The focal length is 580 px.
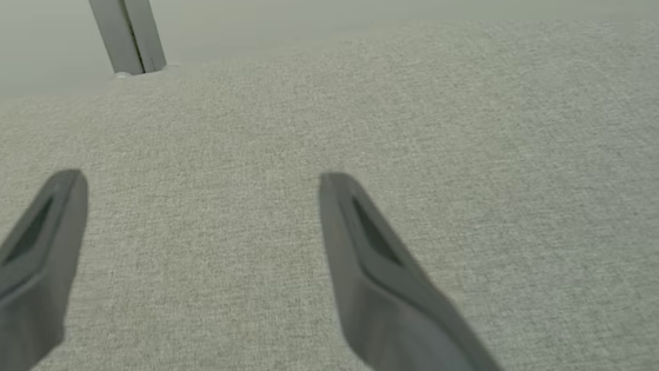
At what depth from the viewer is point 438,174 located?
0.305 meters

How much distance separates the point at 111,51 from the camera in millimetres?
726

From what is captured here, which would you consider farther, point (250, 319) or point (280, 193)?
point (280, 193)

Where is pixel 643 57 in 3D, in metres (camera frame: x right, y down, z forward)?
(0.177, -0.075, 0.380)

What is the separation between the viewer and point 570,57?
38.8 centimetres

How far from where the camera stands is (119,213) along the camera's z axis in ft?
0.969

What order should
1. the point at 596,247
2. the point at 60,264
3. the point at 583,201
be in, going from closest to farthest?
1. the point at 60,264
2. the point at 596,247
3. the point at 583,201

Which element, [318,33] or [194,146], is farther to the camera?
[318,33]

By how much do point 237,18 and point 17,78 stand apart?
31.6 centimetres

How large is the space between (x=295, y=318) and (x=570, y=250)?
4.44 inches

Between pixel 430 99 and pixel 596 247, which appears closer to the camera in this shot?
pixel 596 247

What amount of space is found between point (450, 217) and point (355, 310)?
19.6cm

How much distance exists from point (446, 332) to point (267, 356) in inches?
6.35

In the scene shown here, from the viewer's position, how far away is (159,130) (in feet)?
1.185

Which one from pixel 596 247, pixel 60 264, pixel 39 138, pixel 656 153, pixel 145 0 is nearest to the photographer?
pixel 60 264

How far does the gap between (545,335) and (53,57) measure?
68.5 cm

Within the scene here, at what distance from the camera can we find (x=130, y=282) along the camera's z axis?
0.260 meters

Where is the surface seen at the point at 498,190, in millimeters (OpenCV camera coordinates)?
(75, 2, 294)

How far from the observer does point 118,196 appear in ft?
1.009

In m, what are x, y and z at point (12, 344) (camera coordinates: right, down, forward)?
(-0.040, 0.021, 0.070)

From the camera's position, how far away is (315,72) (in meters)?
0.409

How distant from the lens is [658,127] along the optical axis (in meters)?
0.324

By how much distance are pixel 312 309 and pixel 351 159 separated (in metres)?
0.098
